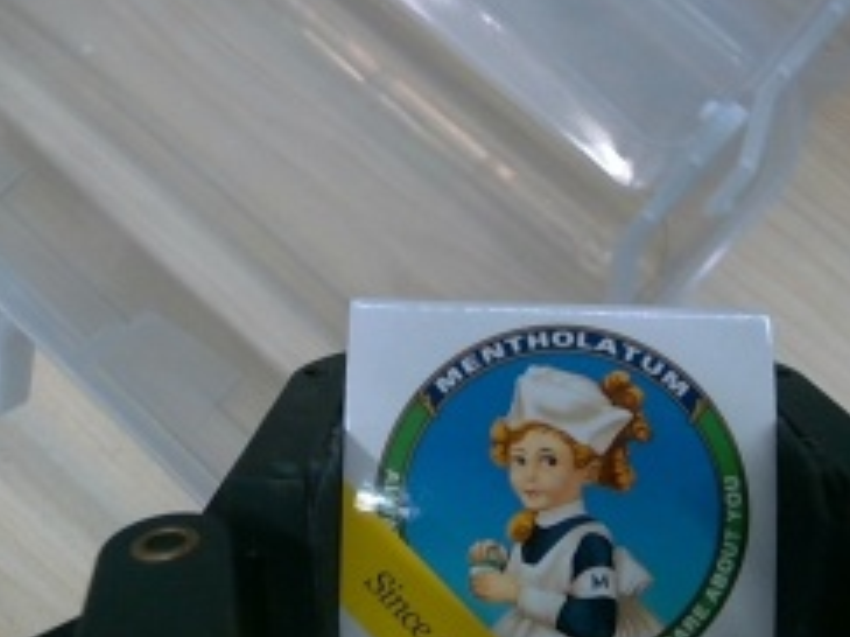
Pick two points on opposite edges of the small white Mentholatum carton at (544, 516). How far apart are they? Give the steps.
True span ≈ 4.3 cm
Edge pixels: (346, 510), (776, 523)
Span in pixels = sqrt((776 - 346)^2 + (523 - 510)^2) = 430 px
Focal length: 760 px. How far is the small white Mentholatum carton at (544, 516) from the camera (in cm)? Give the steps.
Depth = focal length * true span / span in pixels = 760 * 4.3 / 430 = 7.6 cm
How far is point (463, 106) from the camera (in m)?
0.309
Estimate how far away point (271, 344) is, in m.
0.288
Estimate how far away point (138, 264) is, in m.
0.292
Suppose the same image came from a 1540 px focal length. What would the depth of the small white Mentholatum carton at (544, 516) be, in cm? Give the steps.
Depth = focal length * true span / span in pixels = 1540 * 4.3 / 430 = 15.4 cm
